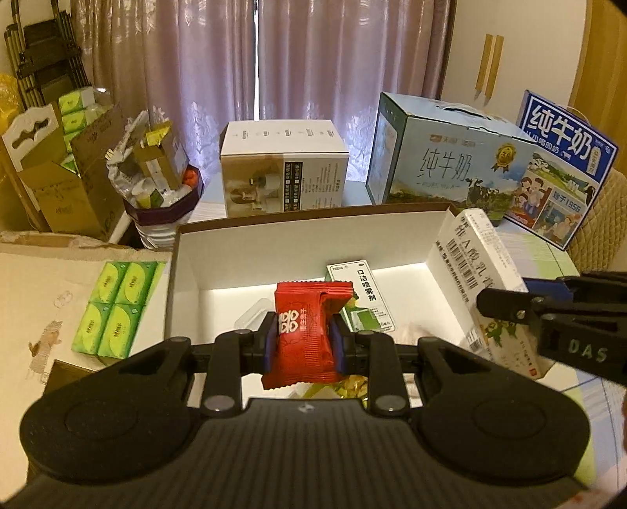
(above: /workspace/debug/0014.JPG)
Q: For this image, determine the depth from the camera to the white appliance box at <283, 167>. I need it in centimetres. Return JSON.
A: {"answer_cm": 39.9}
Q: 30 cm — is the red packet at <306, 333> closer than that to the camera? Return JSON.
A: {"answer": true}
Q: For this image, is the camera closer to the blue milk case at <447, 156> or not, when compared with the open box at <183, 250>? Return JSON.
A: {"answer": false}
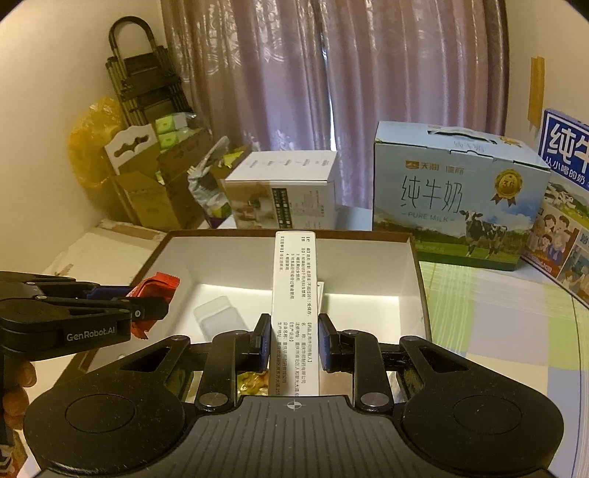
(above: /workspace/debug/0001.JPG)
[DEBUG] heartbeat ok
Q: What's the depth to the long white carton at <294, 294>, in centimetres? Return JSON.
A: {"answer_cm": 14.1}
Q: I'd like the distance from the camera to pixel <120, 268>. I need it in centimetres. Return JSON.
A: {"answer_cm": 99.9}
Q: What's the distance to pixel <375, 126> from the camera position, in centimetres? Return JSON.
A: {"answer_cm": 120.8}
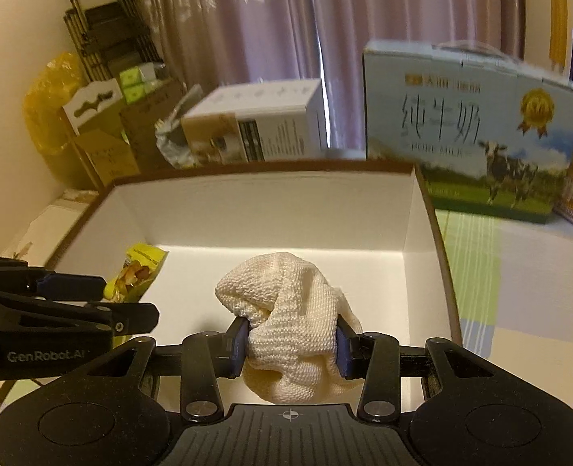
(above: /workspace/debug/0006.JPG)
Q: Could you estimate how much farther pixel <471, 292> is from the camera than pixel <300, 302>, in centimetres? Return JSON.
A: {"answer_cm": 15.4}
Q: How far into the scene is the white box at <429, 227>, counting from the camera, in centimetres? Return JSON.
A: {"answer_cm": 21.0}
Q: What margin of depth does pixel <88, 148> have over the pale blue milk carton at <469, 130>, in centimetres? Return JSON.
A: {"answer_cm": 68.4}
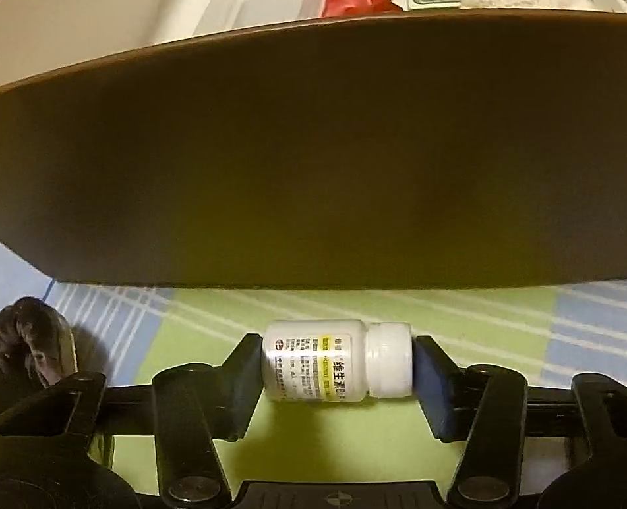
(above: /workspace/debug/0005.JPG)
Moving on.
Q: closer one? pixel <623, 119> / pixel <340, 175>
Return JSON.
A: {"answer": "pixel <623, 119>"}
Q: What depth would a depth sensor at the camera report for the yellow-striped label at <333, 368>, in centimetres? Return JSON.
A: {"answer_cm": 13.1}
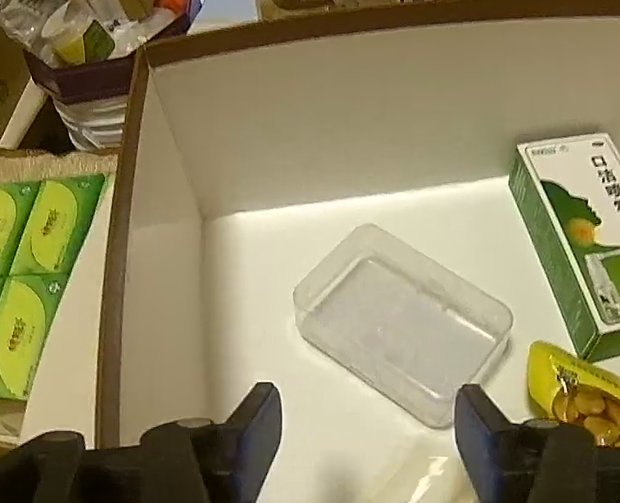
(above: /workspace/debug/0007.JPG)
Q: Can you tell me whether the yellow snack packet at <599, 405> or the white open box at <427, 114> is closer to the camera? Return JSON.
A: {"answer": "yellow snack packet"}
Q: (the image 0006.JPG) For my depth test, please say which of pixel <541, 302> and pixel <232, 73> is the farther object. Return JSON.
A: {"answer": "pixel <232, 73>"}
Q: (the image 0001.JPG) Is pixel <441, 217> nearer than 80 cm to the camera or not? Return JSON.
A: {"answer": true}
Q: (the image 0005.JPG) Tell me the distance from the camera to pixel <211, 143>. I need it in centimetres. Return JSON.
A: {"answer_cm": 11.1}
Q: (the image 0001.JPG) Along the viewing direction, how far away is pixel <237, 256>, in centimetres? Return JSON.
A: {"answer_cm": 39.4}
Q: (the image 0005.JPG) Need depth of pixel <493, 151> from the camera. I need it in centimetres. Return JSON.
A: {"answer_cm": 10.3}
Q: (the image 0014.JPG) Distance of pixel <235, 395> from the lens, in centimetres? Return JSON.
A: {"answer_cm": 6.4}
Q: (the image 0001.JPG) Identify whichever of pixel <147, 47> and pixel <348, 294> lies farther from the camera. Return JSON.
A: {"answer": "pixel <147, 47>"}
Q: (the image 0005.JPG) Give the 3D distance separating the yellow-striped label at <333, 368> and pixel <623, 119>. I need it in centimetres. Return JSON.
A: {"answer_cm": 9.5}
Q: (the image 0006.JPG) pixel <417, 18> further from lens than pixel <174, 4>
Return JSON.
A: {"answer": false}
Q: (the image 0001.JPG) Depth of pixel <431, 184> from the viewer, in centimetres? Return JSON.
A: {"answer_cm": 34.1}
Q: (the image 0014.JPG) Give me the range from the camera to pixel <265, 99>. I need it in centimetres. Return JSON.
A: {"answer_cm": 120.9}
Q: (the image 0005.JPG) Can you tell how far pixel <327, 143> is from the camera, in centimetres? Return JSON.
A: {"answer_cm": 10.7}
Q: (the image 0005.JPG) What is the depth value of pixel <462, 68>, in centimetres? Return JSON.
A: {"answer_cm": 8.2}
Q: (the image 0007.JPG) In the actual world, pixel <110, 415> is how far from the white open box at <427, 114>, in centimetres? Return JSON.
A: {"answer_cm": 20.6}
